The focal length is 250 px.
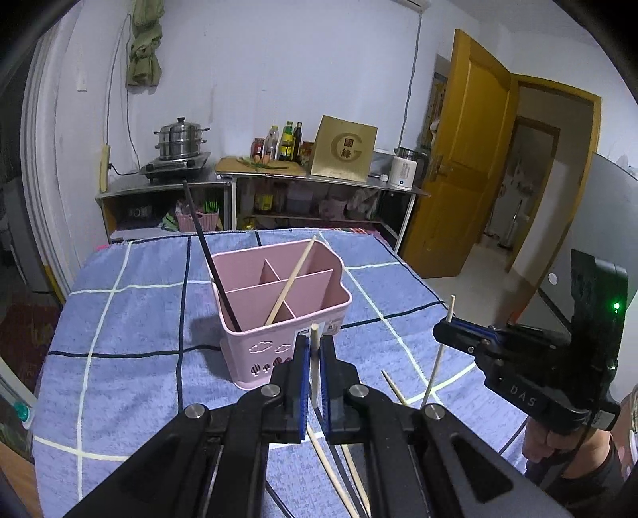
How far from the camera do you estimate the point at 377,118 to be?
137.8 centimetres

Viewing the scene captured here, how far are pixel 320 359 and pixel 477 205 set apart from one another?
6.721ft

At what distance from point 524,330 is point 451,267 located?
6.709 ft

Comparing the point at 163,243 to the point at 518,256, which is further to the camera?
the point at 518,256

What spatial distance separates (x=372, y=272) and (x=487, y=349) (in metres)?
0.400

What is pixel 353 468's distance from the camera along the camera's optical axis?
209mm

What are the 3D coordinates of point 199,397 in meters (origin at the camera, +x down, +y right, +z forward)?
(0.143, -0.140, 0.246)

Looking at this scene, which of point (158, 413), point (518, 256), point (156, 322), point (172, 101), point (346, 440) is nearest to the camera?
point (346, 440)

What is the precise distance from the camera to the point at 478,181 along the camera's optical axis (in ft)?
4.717

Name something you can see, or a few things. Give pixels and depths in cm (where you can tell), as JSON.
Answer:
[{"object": "black chopstick", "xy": [209, 260], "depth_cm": 20.7}, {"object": "pink divided basket", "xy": [279, 319]}, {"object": "wooden chopstick", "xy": [292, 275], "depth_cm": 26.7}, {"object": "steamer pot", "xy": [182, 140], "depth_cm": 93.9}, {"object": "thin upright stick", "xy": [441, 351]}]

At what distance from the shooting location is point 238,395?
0.860ft

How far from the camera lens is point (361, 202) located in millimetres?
1550

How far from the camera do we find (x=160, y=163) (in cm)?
90.3

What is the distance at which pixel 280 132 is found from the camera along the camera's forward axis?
1.314m

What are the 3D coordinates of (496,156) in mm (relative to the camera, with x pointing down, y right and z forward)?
(-934, 1376, 1322)

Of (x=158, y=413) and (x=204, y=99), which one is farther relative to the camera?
(x=204, y=99)

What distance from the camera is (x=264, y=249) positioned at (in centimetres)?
28.9

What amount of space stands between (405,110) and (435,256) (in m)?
1.142
